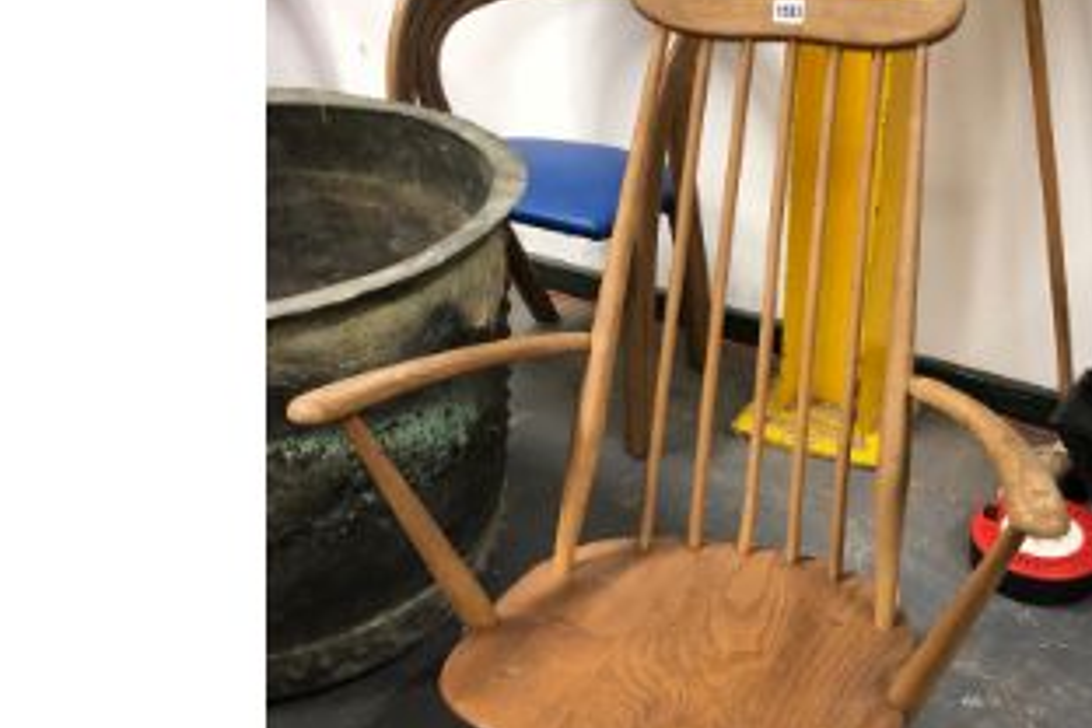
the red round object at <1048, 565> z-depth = 2.0 meters
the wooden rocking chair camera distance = 1.5 meters
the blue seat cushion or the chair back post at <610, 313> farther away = the blue seat cushion
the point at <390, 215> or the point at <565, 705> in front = the point at <565, 705>
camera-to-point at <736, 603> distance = 1.5 meters
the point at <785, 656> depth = 1.4 meters
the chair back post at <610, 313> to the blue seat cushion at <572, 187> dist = 0.7 meters
